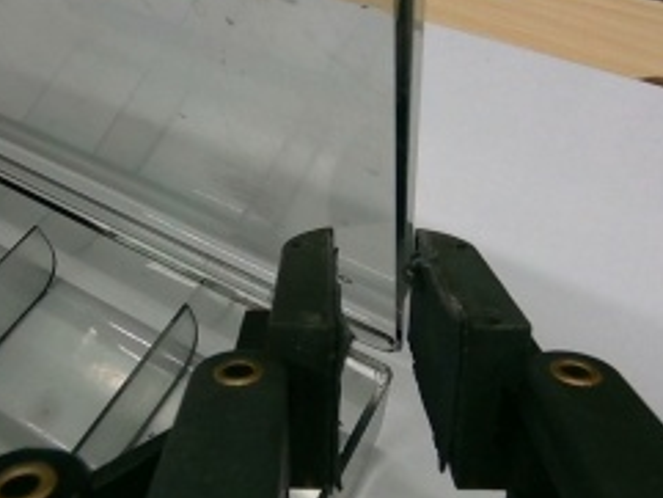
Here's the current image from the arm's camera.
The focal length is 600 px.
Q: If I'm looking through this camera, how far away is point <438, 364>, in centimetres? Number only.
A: 8.2
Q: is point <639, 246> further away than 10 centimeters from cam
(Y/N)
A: Y
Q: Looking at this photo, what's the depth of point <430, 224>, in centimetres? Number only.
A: 21.1
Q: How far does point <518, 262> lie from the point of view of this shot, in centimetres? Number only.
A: 20.1
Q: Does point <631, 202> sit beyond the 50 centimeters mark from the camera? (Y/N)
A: N
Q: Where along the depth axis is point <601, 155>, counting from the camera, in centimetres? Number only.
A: 22.6
